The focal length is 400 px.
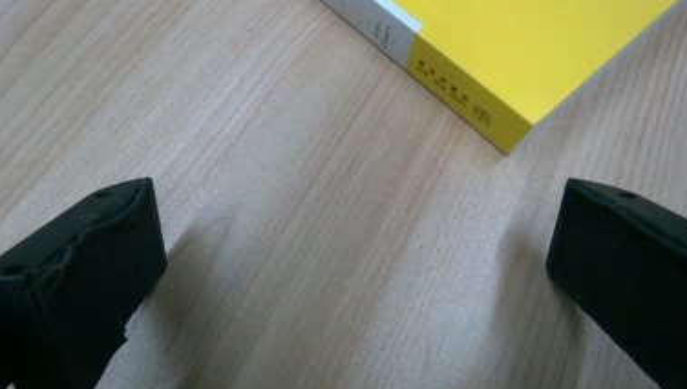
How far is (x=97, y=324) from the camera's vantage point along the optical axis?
6.1cm

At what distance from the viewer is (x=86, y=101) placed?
0.11m

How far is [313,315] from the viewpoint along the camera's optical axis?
0.299 feet

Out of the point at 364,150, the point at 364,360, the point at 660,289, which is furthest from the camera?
the point at 364,150

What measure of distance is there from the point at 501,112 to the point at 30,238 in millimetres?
103

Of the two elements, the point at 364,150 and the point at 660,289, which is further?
the point at 364,150

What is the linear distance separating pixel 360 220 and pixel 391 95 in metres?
0.04

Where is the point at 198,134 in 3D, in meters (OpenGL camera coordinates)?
(-0.040, 0.017, -0.108)

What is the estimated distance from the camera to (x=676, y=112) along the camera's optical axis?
11.9 centimetres

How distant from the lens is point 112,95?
0.369 feet

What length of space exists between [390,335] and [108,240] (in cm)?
6.1

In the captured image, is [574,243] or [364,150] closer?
[574,243]

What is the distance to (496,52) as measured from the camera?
0.11 metres

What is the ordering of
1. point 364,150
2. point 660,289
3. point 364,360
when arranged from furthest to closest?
point 364,150 > point 364,360 > point 660,289

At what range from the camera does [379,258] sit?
0.318 feet

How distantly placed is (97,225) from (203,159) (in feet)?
0.15

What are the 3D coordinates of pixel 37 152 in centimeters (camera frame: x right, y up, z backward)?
(-8.3, 1.1, -10.4)

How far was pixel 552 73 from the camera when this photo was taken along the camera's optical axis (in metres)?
0.10

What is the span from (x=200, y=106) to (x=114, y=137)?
2.5cm

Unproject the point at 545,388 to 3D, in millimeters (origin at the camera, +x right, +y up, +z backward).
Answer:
(44, -43, -87)

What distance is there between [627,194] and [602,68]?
47mm

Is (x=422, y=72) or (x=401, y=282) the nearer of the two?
(x=401, y=282)

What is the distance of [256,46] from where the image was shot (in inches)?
4.80
